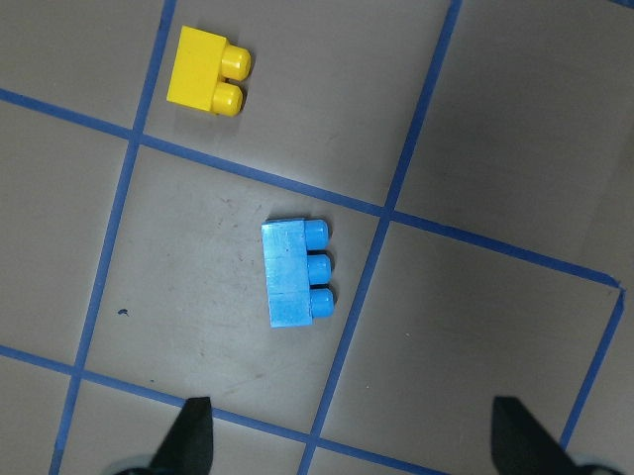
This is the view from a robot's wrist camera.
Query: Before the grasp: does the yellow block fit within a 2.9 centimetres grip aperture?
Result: no
